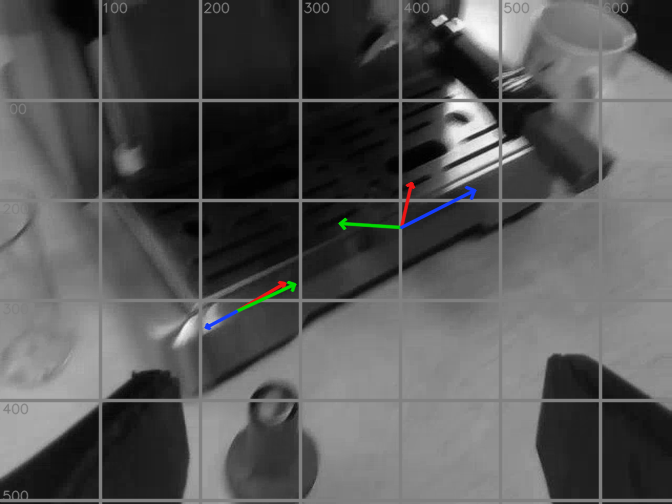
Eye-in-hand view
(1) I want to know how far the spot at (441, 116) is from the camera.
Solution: 49.2 cm
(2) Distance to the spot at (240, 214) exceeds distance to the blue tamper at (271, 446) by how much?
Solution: 9.3 cm
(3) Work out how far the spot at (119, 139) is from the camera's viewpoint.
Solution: 37.4 cm
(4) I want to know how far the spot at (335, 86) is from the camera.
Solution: 47.4 cm
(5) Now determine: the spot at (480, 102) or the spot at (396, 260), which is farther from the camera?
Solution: The spot at (396, 260)
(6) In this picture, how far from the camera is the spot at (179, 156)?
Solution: 42.5 cm
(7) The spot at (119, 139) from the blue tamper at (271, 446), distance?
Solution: 19.9 cm
